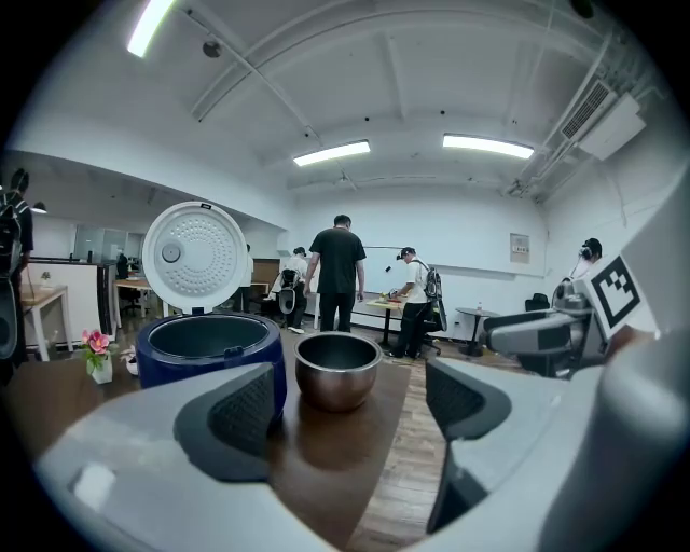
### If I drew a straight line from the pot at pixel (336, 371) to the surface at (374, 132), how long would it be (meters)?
~2.916 m.

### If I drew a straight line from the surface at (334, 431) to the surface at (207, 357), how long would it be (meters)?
~0.286 m.

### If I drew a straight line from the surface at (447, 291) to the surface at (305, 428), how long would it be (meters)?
~3.093 m.

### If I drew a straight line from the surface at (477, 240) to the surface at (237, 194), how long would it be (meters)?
~4.430 m.

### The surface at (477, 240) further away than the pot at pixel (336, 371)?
Yes.

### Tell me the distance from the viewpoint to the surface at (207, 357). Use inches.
~6.2 in.

